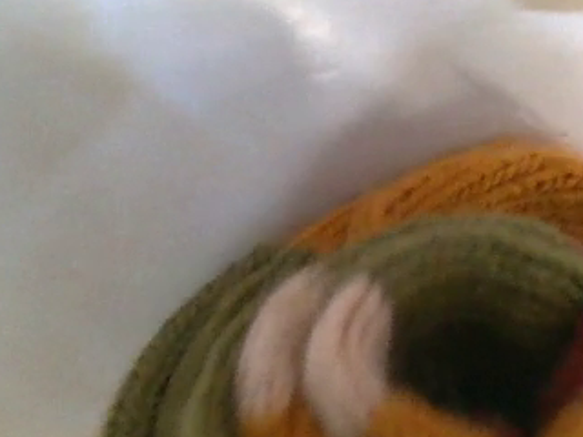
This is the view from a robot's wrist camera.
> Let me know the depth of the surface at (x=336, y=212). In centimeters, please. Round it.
Depth: 7 cm.
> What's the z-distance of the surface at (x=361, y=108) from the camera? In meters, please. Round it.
Depth: 0.07 m.
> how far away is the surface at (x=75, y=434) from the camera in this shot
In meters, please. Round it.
It's about 0.07 m away.
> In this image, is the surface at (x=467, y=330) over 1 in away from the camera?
Yes
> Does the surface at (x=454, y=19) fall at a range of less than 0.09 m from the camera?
Yes
